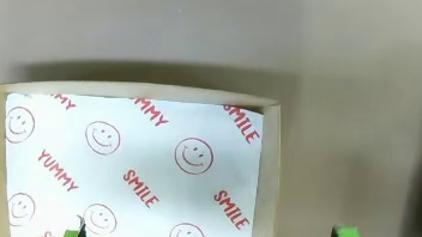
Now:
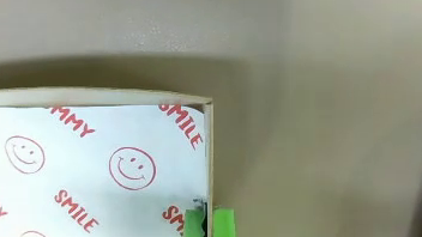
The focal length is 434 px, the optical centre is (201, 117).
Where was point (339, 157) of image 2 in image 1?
[344, 147]
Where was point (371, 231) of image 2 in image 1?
[369, 211]
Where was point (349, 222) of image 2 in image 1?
[351, 202]
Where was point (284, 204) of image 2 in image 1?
[299, 184]
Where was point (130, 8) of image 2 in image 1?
[183, 26]
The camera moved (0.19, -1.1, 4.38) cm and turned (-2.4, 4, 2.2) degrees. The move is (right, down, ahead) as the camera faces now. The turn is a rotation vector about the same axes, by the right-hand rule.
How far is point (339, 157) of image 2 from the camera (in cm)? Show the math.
Same point in image 1: (344, 147)
Lens distortion: too large to triangulate
Depth ≈ 15.4 cm
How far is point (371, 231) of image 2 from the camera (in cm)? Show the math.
Same point in image 1: (369, 211)
Lens distortion: too large to triangulate
Depth ≈ 16.0 cm
